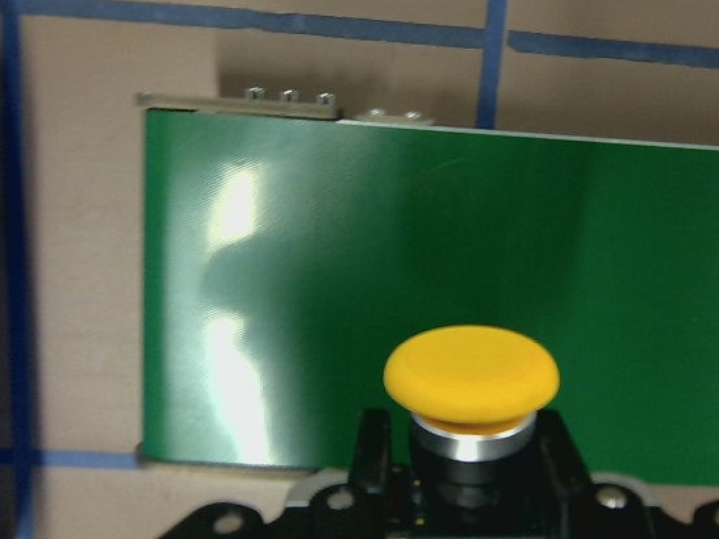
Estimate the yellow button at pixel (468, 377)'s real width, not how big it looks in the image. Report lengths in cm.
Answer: 4.2 centimetres
